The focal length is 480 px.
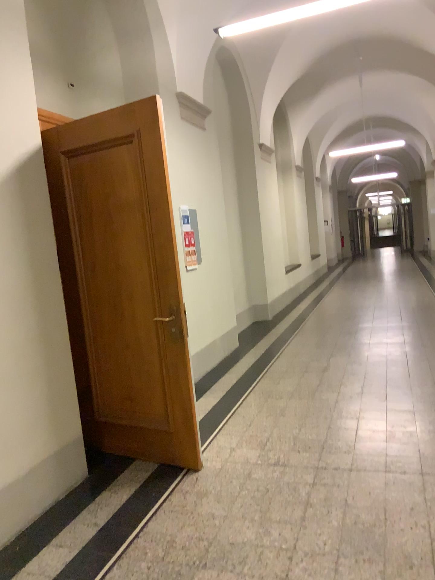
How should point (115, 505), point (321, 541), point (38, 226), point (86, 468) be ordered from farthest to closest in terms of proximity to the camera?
point (86, 468)
point (38, 226)
point (115, 505)
point (321, 541)

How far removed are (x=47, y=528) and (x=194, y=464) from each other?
942mm

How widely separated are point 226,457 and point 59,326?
1396mm

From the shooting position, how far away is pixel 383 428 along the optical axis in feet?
11.1

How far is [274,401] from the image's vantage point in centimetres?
414

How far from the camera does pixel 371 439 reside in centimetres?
323

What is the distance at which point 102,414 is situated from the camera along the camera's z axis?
356 cm

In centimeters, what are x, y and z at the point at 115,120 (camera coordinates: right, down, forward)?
(-65, -105, 308)

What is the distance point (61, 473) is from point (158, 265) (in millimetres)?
1416

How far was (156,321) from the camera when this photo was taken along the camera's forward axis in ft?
10.3

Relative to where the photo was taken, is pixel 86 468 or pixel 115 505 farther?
pixel 86 468

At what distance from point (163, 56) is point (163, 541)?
14.0 ft

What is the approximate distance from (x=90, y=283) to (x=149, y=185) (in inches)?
35.1

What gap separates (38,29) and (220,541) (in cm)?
365

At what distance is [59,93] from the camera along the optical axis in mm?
3785

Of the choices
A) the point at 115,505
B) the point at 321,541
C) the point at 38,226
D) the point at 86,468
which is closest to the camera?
the point at 321,541

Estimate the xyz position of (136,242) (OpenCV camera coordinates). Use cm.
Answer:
(-53, -27, 314)

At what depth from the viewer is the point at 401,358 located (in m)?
4.96

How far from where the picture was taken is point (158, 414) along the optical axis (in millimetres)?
3260

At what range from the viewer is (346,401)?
3.97 meters

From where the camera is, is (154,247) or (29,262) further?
(154,247)

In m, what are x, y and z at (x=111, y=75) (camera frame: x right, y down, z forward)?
(-1.00, -1.98, 4.56)

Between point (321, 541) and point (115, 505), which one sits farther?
point (115, 505)
